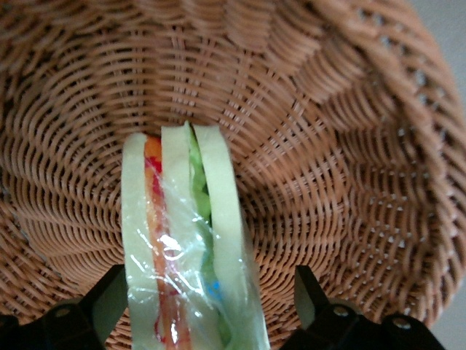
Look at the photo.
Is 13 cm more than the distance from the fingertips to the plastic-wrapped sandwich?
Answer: Yep
